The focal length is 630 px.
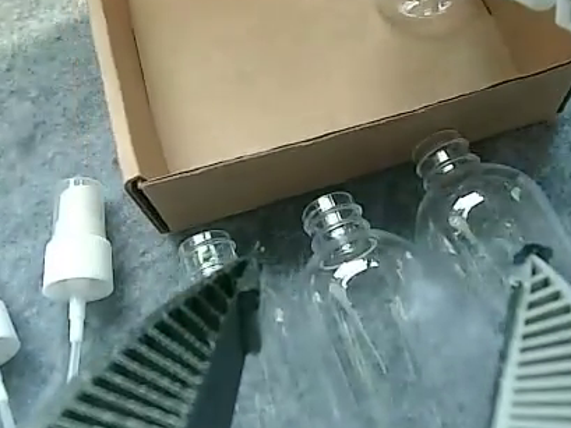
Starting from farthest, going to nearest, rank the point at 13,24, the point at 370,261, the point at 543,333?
the point at 13,24
the point at 370,261
the point at 543,333

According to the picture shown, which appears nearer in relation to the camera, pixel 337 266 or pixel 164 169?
pixel 337 266

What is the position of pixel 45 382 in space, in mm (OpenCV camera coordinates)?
(-80, 56, 213)

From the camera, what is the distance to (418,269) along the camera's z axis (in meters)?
0.213

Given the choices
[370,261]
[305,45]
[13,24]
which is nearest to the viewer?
[370,261]

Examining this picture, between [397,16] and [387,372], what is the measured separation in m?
0.140

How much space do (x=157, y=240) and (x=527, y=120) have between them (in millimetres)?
139

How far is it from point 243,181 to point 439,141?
0.065 metres

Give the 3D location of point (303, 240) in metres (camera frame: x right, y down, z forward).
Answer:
(0.006, 0.009, 0.221)

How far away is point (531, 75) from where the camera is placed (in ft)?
0.635

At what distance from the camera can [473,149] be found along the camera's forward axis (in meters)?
0.227

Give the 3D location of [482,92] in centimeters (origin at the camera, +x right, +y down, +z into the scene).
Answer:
(6.1, -3.7, 19.3)

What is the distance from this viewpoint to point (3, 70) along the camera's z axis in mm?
268

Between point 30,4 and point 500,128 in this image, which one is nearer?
point 500,128

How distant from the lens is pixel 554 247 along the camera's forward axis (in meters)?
0.211

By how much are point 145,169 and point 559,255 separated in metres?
0.138

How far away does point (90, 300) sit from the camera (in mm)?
215

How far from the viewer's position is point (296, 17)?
0.848 feet

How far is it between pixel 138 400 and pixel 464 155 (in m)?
0.143

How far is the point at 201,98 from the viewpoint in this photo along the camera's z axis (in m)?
0.247

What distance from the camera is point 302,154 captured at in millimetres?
196

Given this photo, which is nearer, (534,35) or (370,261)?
(370,261)

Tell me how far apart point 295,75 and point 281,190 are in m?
0.054
